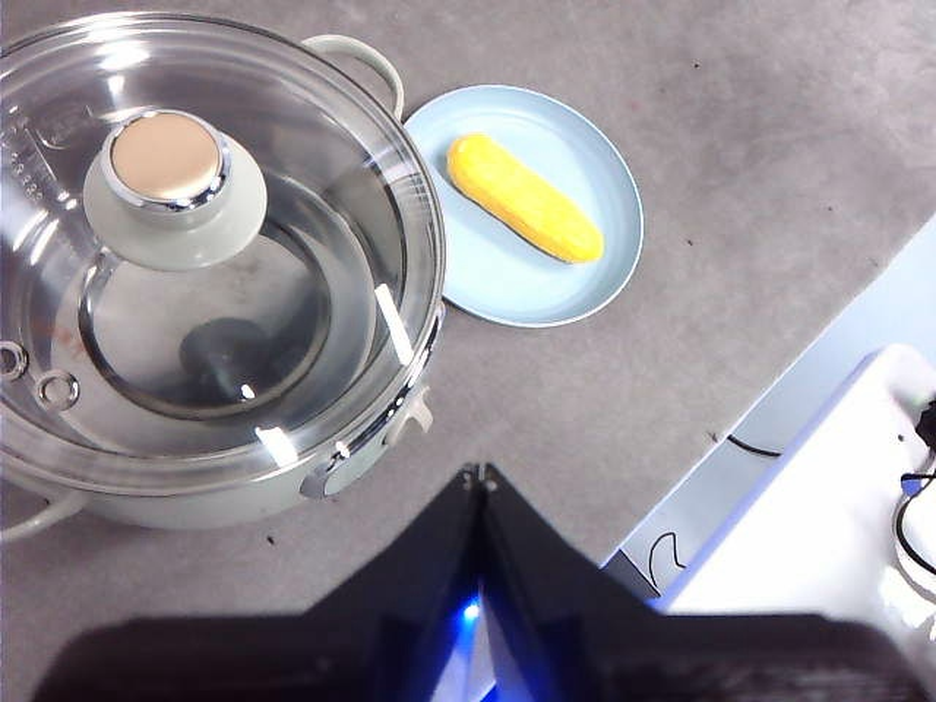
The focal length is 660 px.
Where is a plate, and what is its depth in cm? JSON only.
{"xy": [502, 278], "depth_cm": 48.6}
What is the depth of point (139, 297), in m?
0.387
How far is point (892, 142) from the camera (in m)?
0.636
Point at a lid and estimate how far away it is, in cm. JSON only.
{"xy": [223, 225], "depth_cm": 27.2}
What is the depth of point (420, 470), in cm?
43.5
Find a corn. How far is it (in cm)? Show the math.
Pixel: (486, 171)
Endpoints: (450, 146), (599, 257)
Apparent size = sqrt((599 - 450)**2 + (257 - 146)**2) = 186 px
Real size ~ 13.5 cm
Depth = focal length * real size / apparent size = 660 * 13.5 / 186 = 47.9 cm
